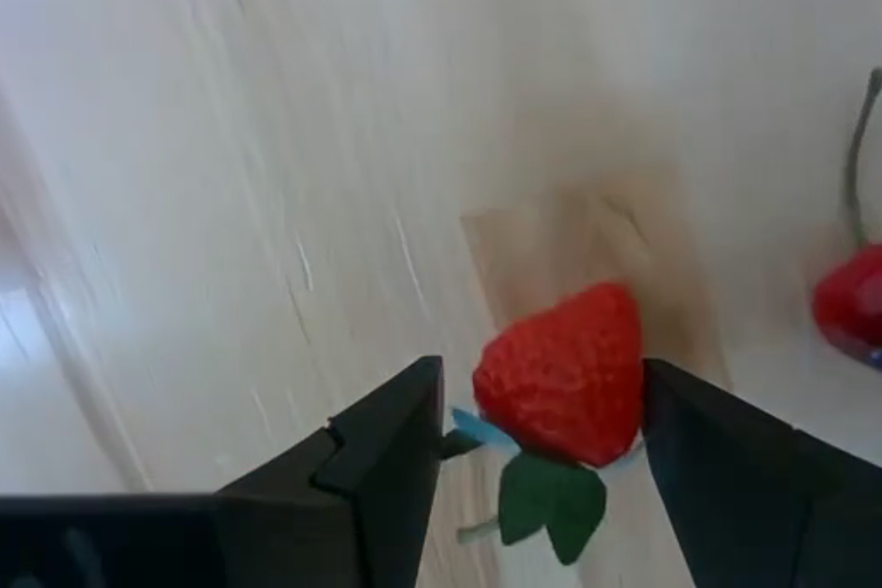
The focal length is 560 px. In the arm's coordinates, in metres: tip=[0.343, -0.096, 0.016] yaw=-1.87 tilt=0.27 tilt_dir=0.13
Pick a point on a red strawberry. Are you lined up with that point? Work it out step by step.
Red strawberry: at (557, 380)
Where the gripper would land: (542, 380)
Offset right in the picture ≈ 0.002 m
Offset up in the picture ≈ 0.003 m
Picture right, in the arm's axes = (cos(yaw), sin(yaw)) = (cos(-1.87), sin(-1.87)) = (-0.295, -0.956)
Picture up, in the arm's axes = (-sin(yaw), cos(yaw)) = (0.956, -0.295)
Move = offset right * picture right + offset up * picture up = 0.002 * (-0.295, -0.956) + 0.003 * (0.956, -0.295) = (0.002, -0.003) m
Goal = tip + move = (0.343, -0.096) + (0.002, -0.003) = (0.345, -0.099) m
Length of the move = sqrt(0.002^2 + (-0.003)^2) = 0.004 m
Lined up (within 0.02 m)? 0.004 < 0.02, so yes
